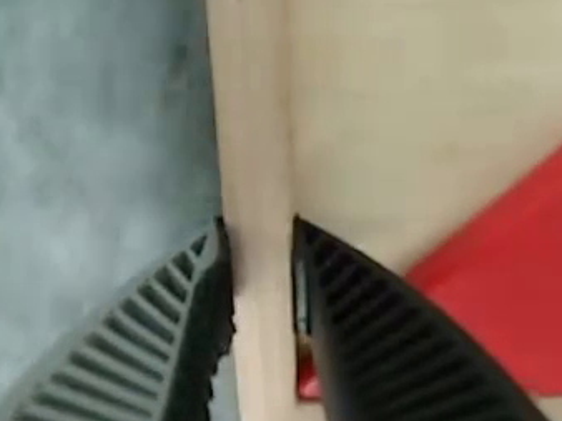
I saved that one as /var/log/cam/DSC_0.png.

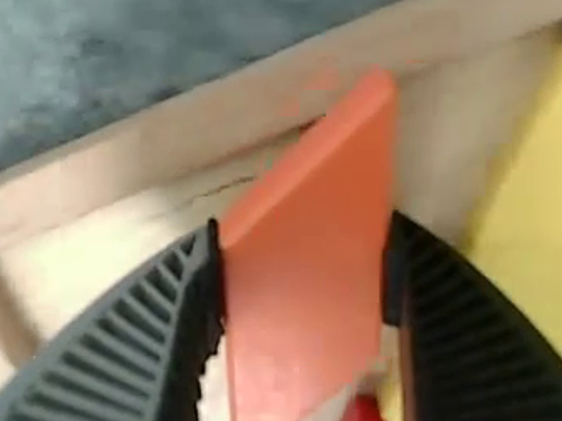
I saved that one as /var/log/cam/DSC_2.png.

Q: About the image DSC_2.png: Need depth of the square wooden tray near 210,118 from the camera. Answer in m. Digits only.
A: 0.113
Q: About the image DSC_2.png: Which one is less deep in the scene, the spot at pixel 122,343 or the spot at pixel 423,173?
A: spot at pixel 122,343
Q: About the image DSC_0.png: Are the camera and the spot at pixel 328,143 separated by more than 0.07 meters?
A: Yes.
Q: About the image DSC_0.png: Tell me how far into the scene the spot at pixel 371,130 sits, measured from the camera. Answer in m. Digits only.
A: 0.133
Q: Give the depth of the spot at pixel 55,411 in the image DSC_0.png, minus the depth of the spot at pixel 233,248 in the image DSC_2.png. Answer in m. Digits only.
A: -0.023
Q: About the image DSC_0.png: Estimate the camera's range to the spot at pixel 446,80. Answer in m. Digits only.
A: 0.129
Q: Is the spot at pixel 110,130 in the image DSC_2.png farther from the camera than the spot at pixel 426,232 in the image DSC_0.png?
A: No.
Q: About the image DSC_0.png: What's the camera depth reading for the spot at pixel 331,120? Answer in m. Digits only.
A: 0.132
